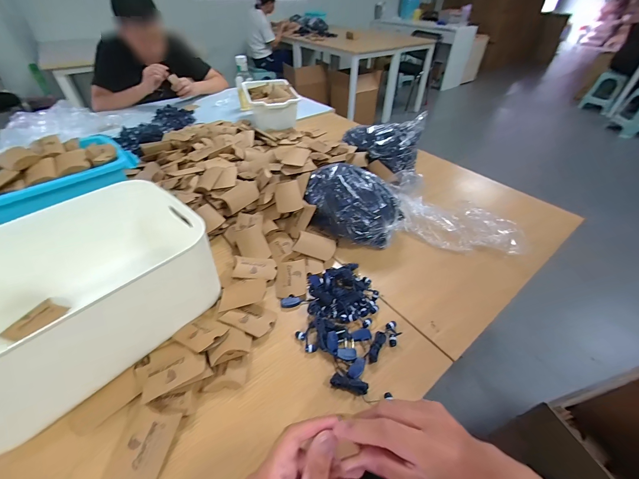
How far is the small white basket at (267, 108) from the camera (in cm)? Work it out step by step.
Endpoints: (245, 96), (300, 96)
Actual size ≈ 22.1 cm
Size in the image = 300 - 245 = 55 px
Focal length ≈ 280 px
Depth = focal length * actual size / size in the image = 280 * 22.1 / 55 = 112.5 cm
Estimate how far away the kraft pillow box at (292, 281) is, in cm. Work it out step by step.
Endpoints: (295, 260), (295, 296)
Actual size ≈ 7.0 cm
Size in the image = 296 - 260 = 36 px
Depth = focal length * actual size / size in the image = 280 * 7.0 / 36 = 54.4 cm
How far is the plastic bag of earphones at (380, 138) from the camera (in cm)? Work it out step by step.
Endpoints: (342, 140), (425, 122)
Actual size ≈ 24.0 cm
Size in the image = sqrt((425 - 342)^2 + (140 - 122)^2) = 85 px
Depth = focal length * actual size / size in the image = 280 * 24.0 / 85 = 79.1 cm
